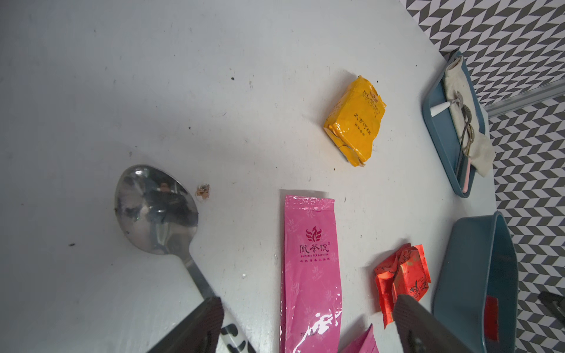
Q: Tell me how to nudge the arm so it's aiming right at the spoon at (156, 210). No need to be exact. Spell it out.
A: Left eight centimetres, then up two centimetres.
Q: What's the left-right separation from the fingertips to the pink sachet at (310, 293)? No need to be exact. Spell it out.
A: Right two centimetres.
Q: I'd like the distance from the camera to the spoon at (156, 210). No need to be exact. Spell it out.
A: Twelve centimetres.
